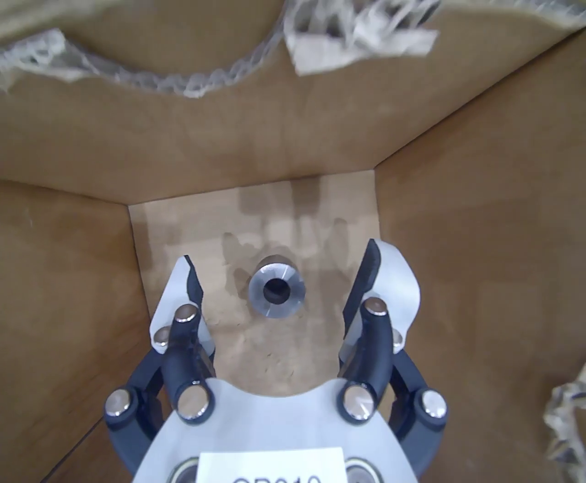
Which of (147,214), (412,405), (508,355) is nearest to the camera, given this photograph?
(412,405)

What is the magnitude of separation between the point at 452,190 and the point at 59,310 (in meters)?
0.22

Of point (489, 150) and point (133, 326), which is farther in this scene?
point (133, 326)

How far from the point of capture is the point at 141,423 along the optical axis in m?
0.07

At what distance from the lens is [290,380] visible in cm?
21.1

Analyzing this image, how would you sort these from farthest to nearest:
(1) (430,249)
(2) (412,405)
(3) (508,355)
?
1. (1) (430,249)
2. (3) (508,355)
3. (2) (412,405)

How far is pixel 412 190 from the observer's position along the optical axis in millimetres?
148

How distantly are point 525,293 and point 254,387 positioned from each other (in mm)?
213

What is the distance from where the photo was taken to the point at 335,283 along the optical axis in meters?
0.21

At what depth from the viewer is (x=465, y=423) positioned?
0.417ft

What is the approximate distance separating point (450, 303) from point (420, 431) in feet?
0.29

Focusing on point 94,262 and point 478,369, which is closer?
point 478,369

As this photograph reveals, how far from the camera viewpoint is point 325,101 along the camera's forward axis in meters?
0.09

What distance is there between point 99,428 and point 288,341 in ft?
0.47

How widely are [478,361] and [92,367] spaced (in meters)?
0.22

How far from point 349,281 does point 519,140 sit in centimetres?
15.5

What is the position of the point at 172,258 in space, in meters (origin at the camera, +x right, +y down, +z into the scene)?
(-0.100, 0.014, 0.198)

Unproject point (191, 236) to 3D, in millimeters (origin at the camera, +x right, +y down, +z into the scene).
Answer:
(-84, -5, 197)

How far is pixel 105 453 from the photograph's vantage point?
12.8 centimetres

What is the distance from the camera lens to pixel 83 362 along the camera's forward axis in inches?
5.00

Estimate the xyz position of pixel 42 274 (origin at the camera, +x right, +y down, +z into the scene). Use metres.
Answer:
(-0.124, 0.015, 0.108)

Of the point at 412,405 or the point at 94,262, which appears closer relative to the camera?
the point at 412,405

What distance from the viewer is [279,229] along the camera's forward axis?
20.1 centimetres
